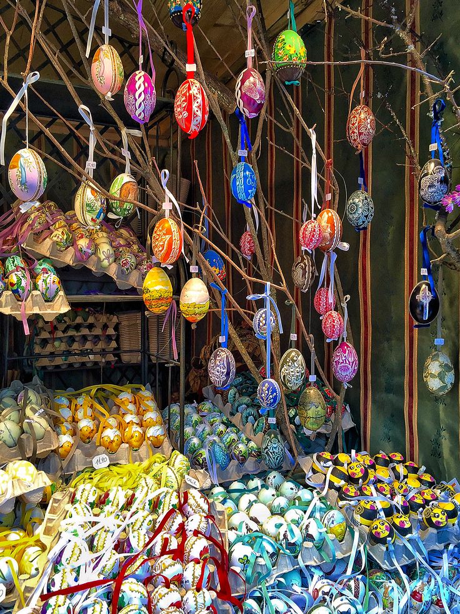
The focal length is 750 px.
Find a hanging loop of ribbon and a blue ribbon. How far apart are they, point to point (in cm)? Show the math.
Hanging loop of ribbon: pixel (92, 138), depth: about 111.0 cm
Blue ribbon: pixel (267, 318), depth: about 119.9 cm
Gap in the image plane: about 37.5 cm
Depth gap = 119.9 - 111.0 = 8.9 cm
Total distance = sqrt(gap in the image plane^2 + depth gap^2) = sqrt(37.5^2 + 8.9^2) = 38.5 cm
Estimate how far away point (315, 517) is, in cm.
107.4
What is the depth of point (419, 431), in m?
1.343
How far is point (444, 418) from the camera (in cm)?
128.7
